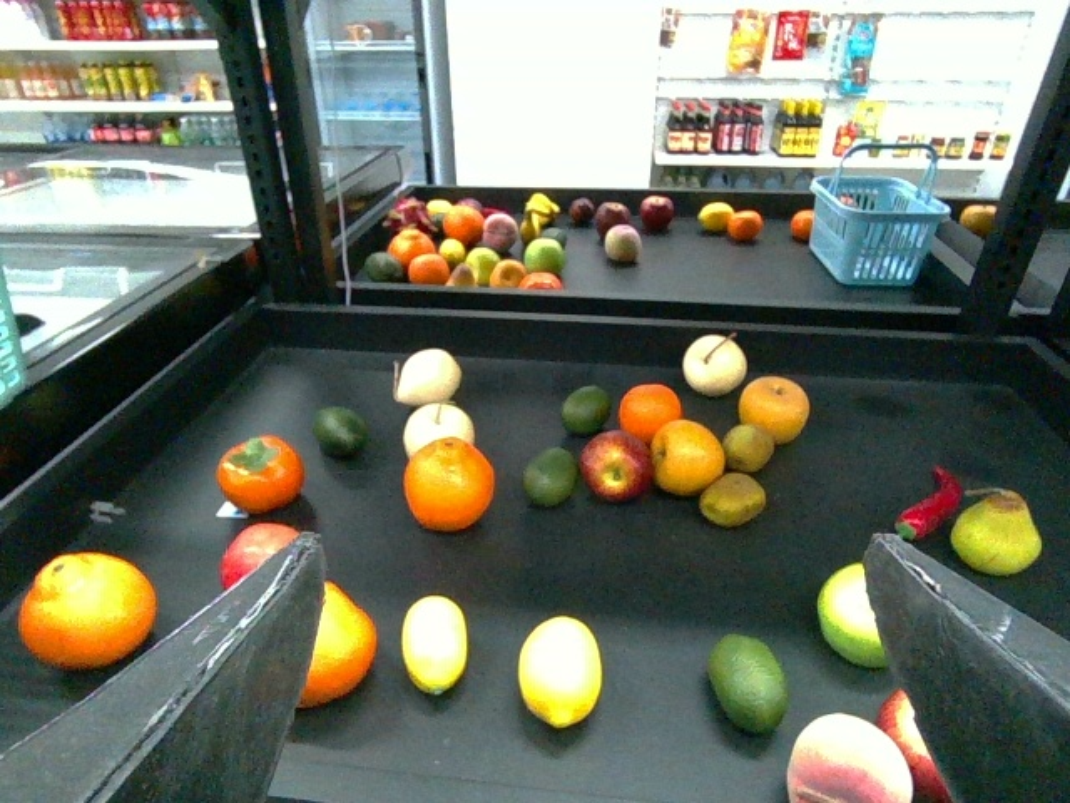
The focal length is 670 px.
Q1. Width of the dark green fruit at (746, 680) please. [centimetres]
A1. 5.8 cm

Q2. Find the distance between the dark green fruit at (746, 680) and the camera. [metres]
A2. 0.517 m

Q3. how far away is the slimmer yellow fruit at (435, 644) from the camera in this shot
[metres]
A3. 0.541 m

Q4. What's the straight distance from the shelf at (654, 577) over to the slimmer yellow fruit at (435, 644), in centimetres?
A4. 23.6 cm

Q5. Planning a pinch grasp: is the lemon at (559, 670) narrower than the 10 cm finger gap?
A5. Yes

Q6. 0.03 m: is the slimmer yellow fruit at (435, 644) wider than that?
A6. Yes

